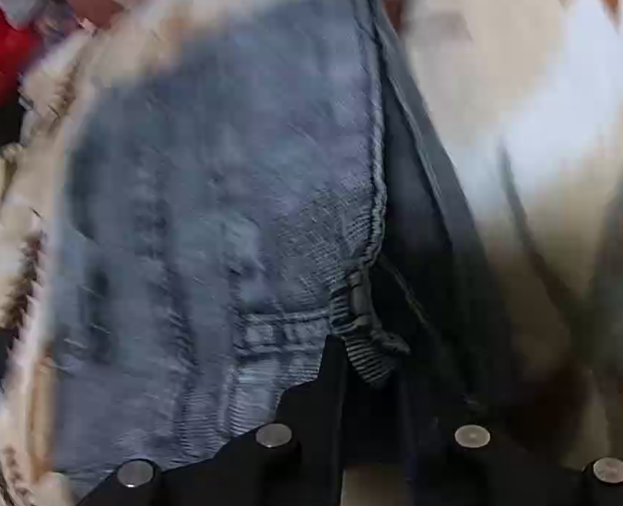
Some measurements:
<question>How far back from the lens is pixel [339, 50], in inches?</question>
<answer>5.5</answer>
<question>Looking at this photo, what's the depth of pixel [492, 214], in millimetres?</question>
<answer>132</answer>
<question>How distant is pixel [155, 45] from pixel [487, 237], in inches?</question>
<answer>15.8</answer>
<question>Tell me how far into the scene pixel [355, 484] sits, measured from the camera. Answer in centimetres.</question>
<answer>14.7</answer>
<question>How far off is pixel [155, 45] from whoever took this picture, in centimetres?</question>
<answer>40.4</answer>
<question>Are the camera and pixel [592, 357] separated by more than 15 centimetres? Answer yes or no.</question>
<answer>no</answer>
